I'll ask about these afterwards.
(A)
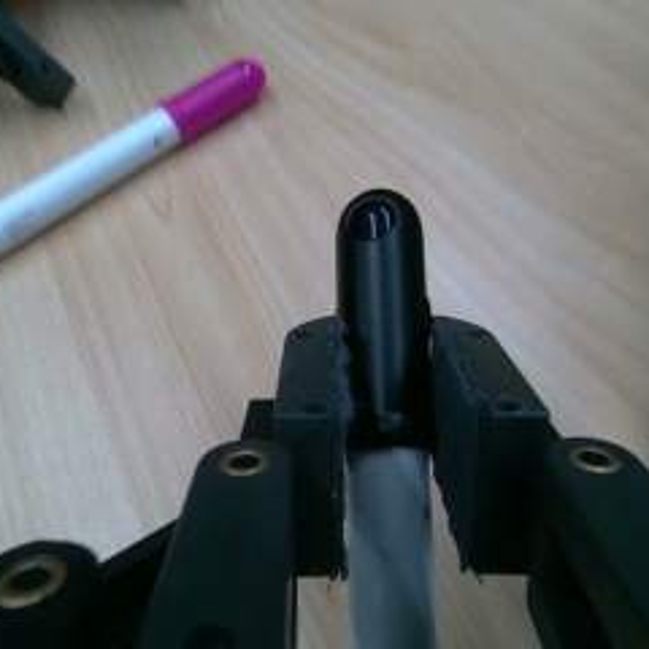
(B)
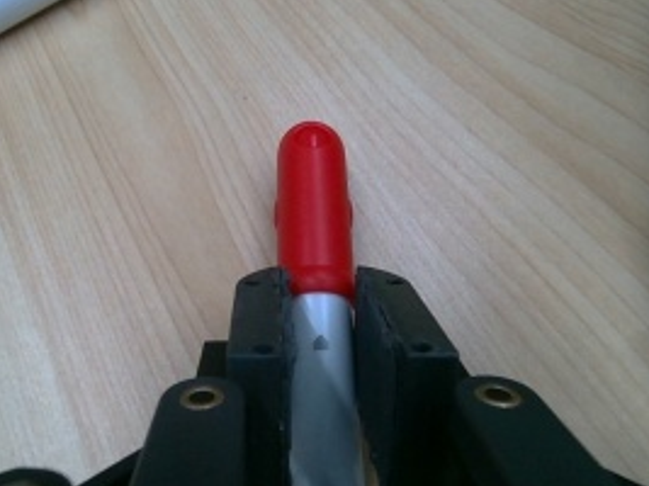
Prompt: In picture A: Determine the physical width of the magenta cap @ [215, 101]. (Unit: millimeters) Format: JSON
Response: {"answer_mm": 17}

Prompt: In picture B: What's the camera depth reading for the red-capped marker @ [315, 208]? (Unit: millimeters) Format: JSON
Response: {"answer_mm": 99}

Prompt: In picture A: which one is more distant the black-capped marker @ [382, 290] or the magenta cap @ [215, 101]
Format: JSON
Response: {"answer": "magenta cap"}

